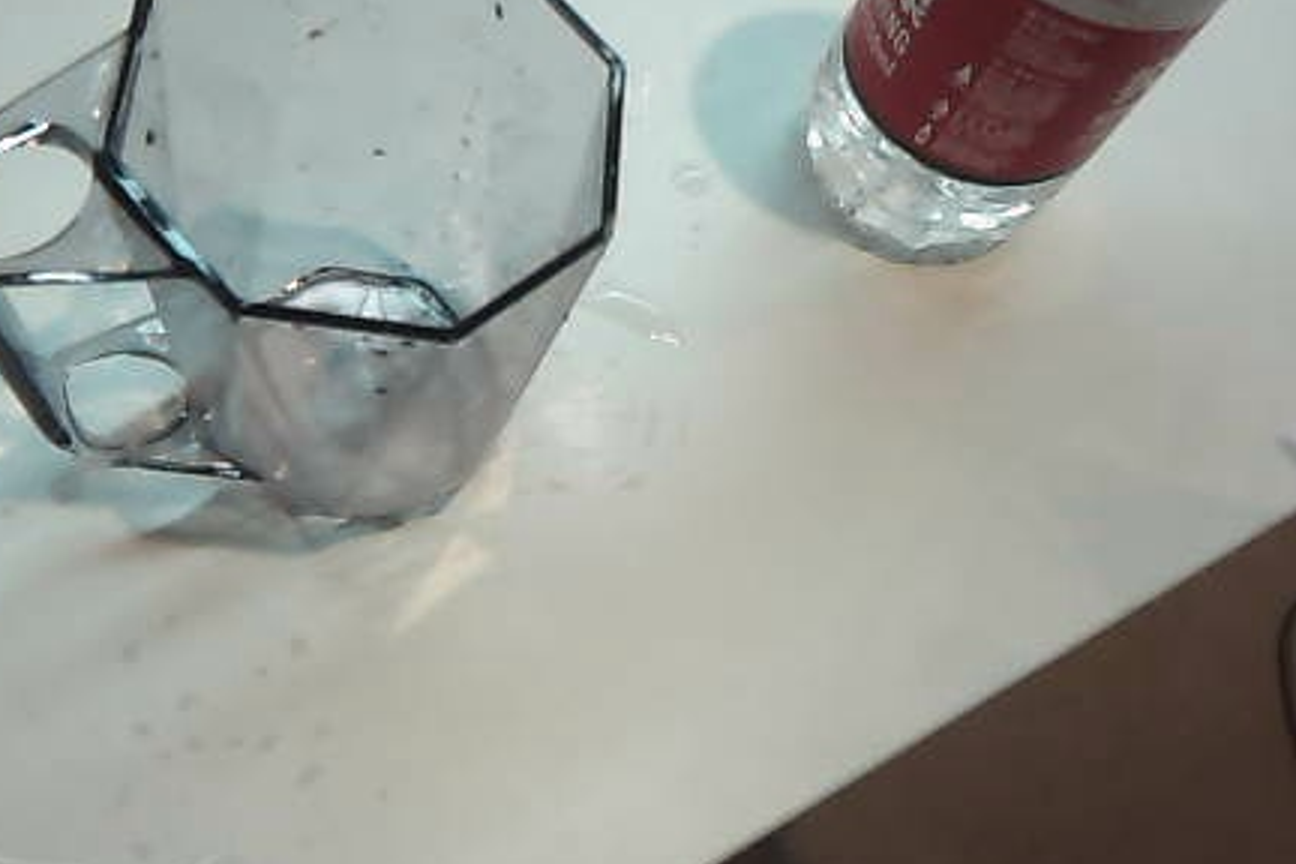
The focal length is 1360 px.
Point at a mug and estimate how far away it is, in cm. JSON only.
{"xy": [367, 205], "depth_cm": 29.8}
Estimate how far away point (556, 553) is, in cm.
29.1
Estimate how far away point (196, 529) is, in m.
0.28
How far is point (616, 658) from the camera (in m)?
0.28
